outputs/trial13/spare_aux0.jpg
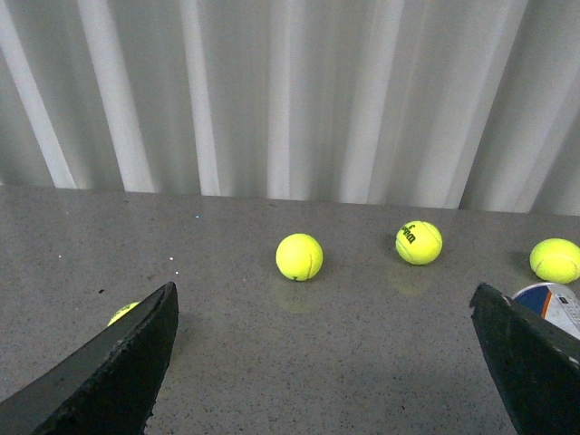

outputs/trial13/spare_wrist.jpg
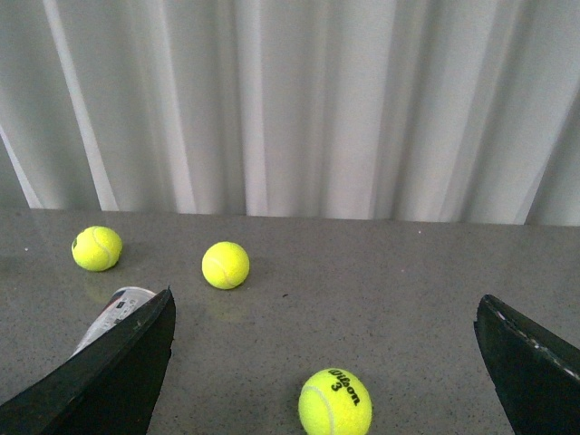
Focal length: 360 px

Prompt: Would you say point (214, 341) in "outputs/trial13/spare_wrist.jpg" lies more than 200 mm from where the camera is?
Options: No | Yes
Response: Yes

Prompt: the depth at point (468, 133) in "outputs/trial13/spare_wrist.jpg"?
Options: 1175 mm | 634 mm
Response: 634 mm

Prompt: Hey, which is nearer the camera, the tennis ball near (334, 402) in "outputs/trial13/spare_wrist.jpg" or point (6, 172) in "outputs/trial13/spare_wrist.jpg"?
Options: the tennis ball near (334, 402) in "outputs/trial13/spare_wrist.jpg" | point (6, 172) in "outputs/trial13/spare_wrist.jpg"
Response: the tennis ball near (334, 402) in "outputs/trial13/spare_wrist.jpg"

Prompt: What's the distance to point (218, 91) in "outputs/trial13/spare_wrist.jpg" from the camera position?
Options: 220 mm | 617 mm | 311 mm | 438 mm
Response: 617 mm

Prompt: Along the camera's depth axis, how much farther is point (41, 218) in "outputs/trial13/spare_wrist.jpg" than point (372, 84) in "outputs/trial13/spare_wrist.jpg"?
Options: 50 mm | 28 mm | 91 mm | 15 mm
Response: 91 mm

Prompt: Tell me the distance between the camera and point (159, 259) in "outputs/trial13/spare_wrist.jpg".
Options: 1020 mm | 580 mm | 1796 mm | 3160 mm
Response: 580 mm

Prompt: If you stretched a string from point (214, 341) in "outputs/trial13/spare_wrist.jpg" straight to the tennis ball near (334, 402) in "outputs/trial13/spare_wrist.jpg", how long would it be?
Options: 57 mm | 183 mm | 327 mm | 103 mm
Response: 183 mm

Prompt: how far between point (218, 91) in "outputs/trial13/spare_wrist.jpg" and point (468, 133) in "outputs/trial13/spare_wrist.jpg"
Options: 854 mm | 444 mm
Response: 444 mm

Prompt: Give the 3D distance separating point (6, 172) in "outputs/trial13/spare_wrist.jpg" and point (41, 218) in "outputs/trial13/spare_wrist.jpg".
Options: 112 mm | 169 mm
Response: 112 mm

